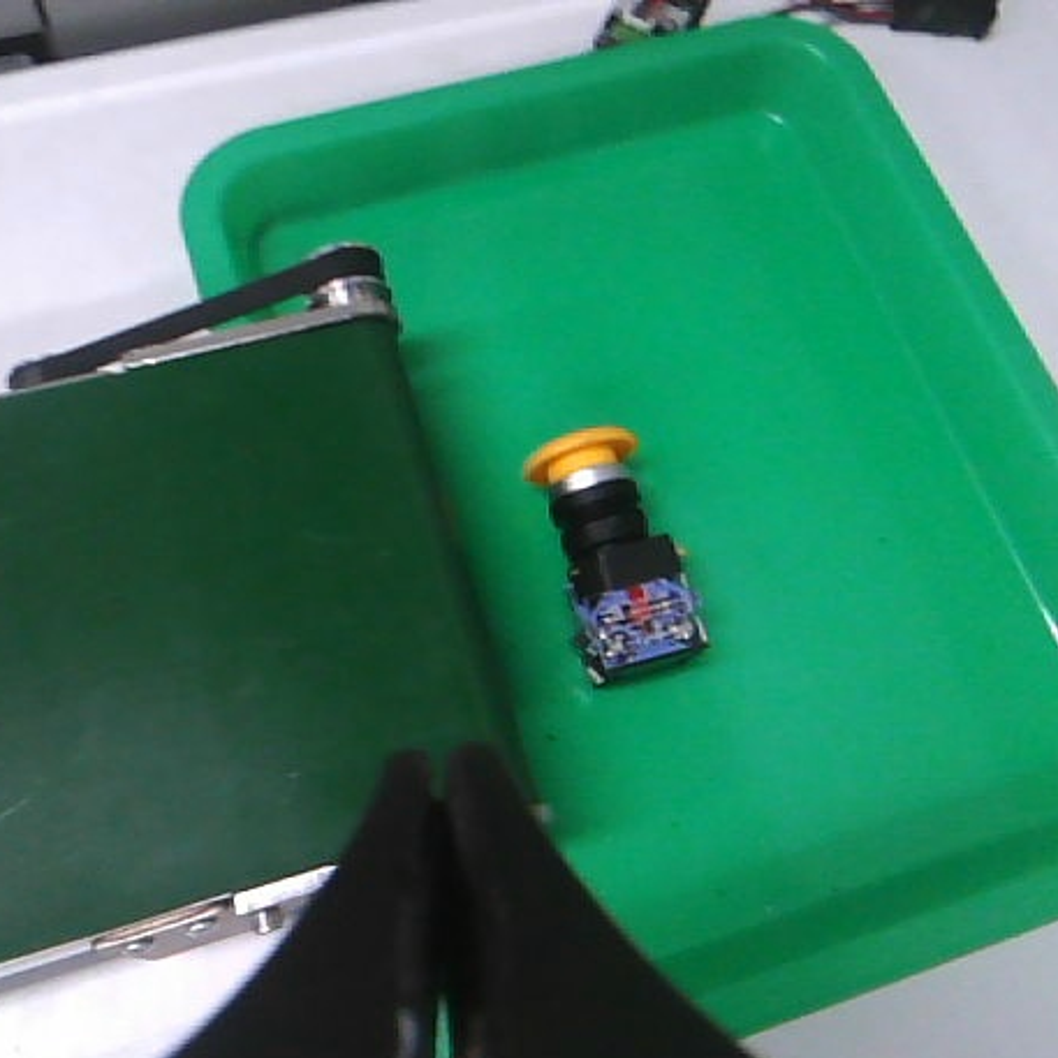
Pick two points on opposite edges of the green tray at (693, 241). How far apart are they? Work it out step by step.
Real size ≈ 32.3 cm
Edges: (482, 82), (986, 944)
Apparent size = √((986 - 482)² + (944 - 82)²) = 999 px
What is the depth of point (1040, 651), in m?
0.367
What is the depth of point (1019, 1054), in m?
0.319
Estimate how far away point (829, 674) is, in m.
0.363
